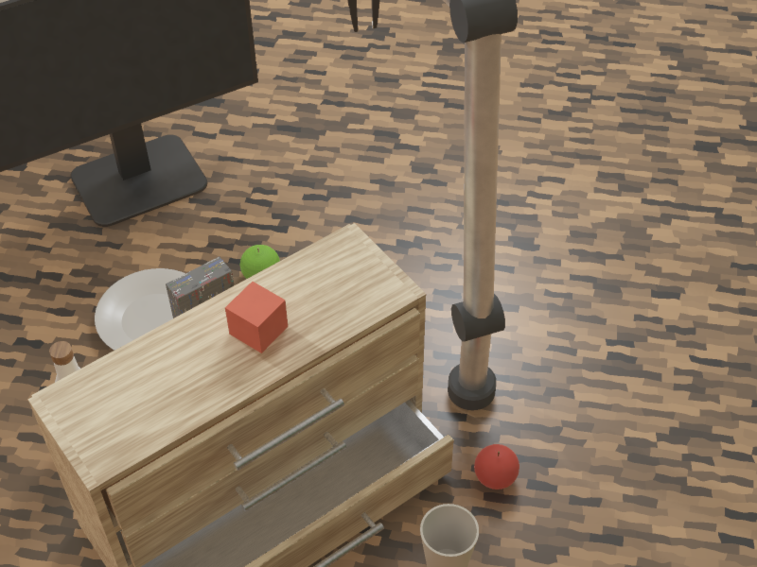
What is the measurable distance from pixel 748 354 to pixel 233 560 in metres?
0.89

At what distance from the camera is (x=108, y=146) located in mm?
2244

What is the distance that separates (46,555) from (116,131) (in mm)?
770

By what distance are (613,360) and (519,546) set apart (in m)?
0.38

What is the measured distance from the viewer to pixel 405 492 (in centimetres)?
170.4

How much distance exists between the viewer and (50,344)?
6.352ft

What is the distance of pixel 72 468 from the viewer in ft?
4.67

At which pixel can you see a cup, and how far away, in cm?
(448, 536), 166.4 cm

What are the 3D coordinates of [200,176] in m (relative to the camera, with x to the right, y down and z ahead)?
(-0.330, -0.199, 2.176)

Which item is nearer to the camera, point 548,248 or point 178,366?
point 178,366

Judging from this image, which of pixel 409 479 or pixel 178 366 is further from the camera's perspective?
pixel 409 479

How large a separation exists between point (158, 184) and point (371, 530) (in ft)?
2.76

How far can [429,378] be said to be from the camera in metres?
1.89

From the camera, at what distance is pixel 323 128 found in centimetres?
227.2

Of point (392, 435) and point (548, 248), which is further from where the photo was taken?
point (548, 248)

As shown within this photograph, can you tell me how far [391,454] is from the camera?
1.78 m

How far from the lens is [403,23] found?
248.6cm

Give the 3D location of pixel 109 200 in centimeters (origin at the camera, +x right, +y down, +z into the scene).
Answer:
(-48.9, -15.0, 213.7)
